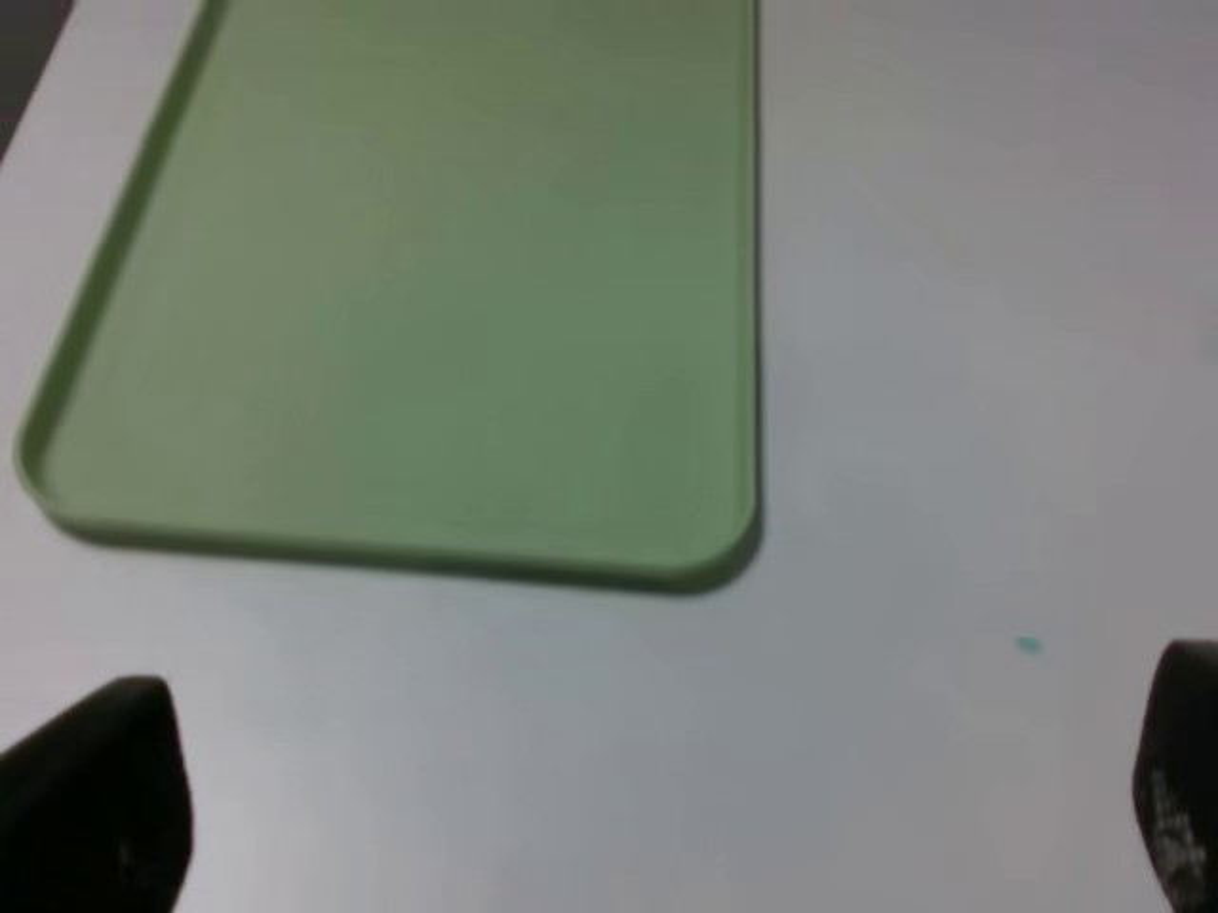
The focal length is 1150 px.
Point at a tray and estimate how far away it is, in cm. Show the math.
Position in the image: (436, 286)
Endpoints: (80, 295), (756, 295)
Size in pixels = 756 - 80 = 676 px
Physical size: about 26.2 cm
Distance from the camera = focal length * physical size / size in pixels = 1150 * 26.2 / 676 = 44.6 cm
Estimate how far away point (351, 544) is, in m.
0.389
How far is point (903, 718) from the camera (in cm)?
37.4
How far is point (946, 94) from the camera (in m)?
0.555
